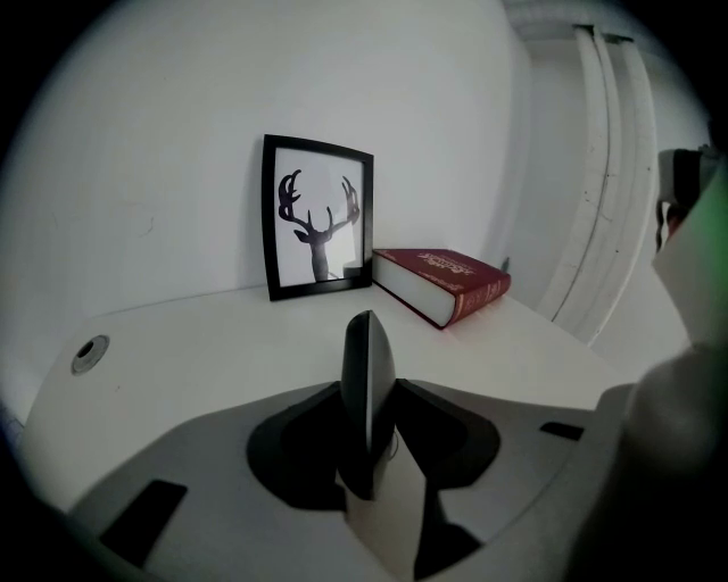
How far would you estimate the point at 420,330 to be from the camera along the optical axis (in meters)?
0.193

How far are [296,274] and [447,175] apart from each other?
36.7cm

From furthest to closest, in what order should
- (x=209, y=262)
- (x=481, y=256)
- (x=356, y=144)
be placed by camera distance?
(x=481, y=256) > (x=356, y=144) > (x=209, y=262)

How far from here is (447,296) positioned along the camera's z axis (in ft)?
0.590

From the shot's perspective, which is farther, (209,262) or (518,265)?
(518,265)

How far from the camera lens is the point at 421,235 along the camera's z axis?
353mm

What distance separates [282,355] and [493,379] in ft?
0.654

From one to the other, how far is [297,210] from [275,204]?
27 millimetres

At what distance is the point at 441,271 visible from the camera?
0.235 meters

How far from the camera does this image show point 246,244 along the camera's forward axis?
0.196 meters

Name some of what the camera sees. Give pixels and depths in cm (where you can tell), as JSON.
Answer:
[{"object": "red book", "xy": [443, 283], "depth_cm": 19.3}, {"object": "framed deer silhouette", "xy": [316, 215], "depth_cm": 20.5}, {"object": "computer mouse", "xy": [366, 358]}, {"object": "white table", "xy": [205, 341]}]

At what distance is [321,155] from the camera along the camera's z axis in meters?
0.183

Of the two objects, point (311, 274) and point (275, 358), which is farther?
point (311, 274)

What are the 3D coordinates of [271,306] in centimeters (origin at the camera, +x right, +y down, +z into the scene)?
(-11.5, 1.6, 19.4)

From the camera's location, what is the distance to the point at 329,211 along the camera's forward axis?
212 millimetres

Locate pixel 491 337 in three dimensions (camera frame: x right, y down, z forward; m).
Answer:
(0.167, 0.058, 0.193)

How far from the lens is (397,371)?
0.457ft

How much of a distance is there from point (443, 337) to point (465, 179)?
15.73 inches
